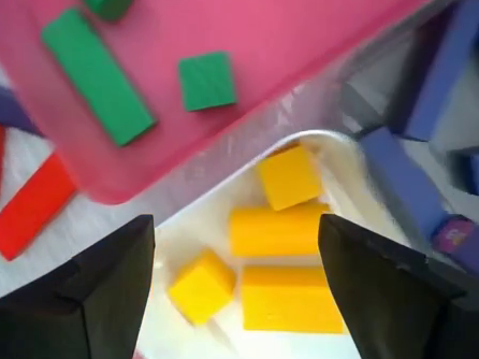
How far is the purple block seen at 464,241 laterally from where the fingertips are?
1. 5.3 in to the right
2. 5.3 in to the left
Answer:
1
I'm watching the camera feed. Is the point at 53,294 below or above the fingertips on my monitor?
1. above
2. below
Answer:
2
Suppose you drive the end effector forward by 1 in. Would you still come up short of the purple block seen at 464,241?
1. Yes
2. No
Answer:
1
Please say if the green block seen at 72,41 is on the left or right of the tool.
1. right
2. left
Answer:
2
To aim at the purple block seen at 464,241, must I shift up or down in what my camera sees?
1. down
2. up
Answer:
1
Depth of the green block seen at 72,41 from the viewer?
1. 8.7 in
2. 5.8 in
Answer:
1
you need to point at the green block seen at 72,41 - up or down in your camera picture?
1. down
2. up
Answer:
2
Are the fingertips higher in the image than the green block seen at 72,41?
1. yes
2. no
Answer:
2
